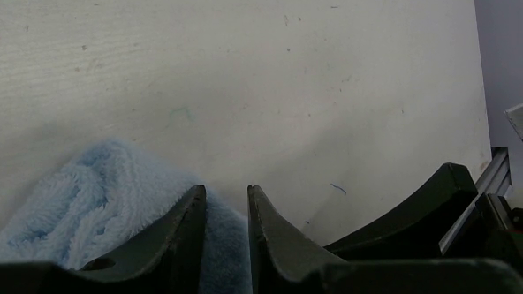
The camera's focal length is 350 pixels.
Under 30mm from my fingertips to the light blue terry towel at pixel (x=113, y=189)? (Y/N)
N
